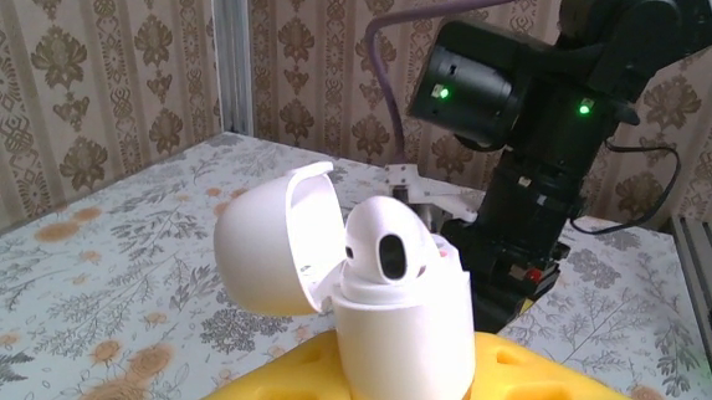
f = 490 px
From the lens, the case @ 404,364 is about 7 centimetres away.
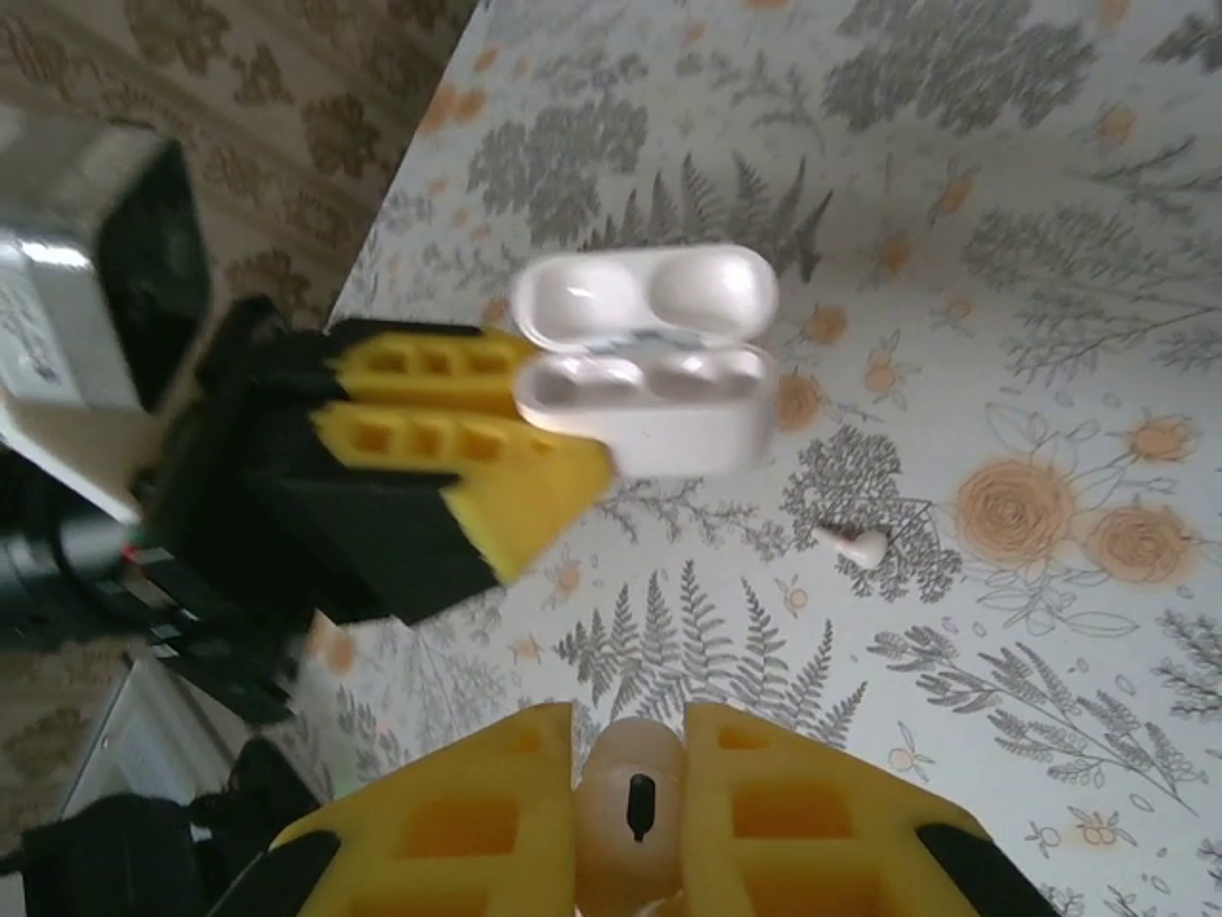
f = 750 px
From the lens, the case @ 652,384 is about 17 centimetres away.
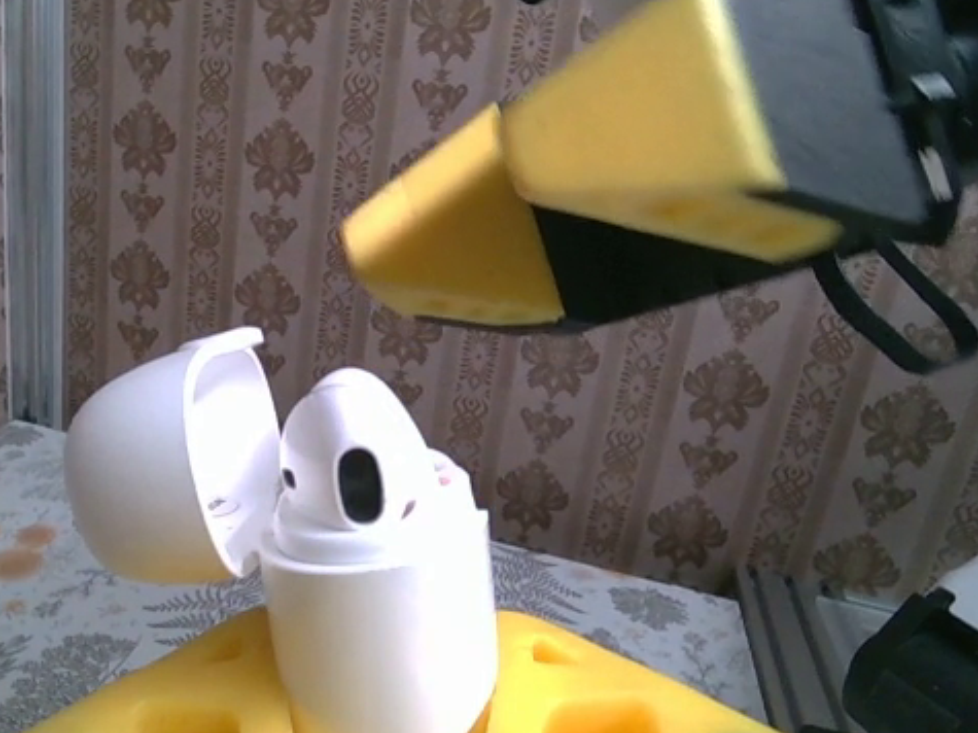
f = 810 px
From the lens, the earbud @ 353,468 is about 7 centimetres away.
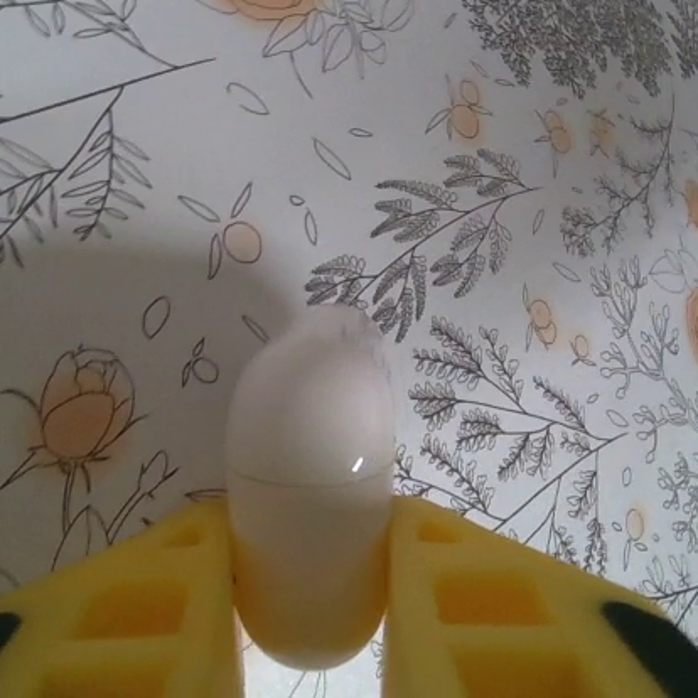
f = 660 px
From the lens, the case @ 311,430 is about 7 centimetres away.
